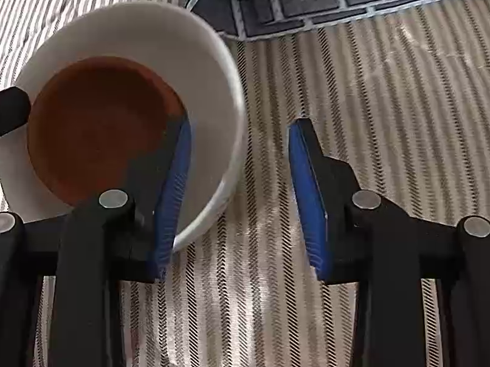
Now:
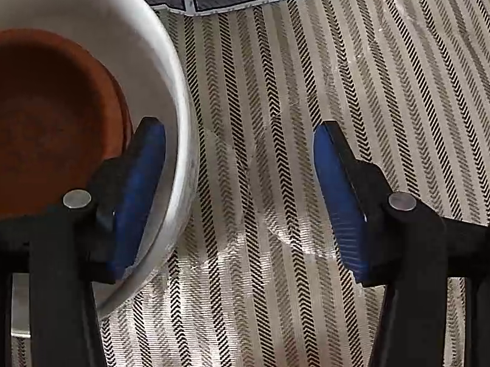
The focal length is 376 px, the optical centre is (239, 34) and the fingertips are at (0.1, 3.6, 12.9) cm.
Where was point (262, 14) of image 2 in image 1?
[298, 39]
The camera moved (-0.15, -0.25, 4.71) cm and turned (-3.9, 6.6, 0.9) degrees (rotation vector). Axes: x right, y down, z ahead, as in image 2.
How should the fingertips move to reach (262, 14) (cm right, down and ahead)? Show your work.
Same point in image 1: (298, 39)
Lens distortion: small
Without the rotation = (298, 39) rotated by (3.9, -6.6, -0.9) degrees = (254, 13)
Disparity in x = 254 − 262 = -8 px, too small to triangulate
Estimated depth ≈ 16.9 cm
Right of the camera = (x − centre x) × depth ÷ focal length = (262 − 239) × 16.9 ÷ 376 = 1.0 cm
Down from the camera = (y − centre y) × depth ÷ focal length = (14 − 34) × 16.9 ÷ 376 = -0.9 cm
Offset = (right, down, depth) − fingertips = (1.0, -0.9, 16.9) − (0.1, 3.6, 12.9) = (0.9, -4.5, 4.0) cm
Between the fingers? no
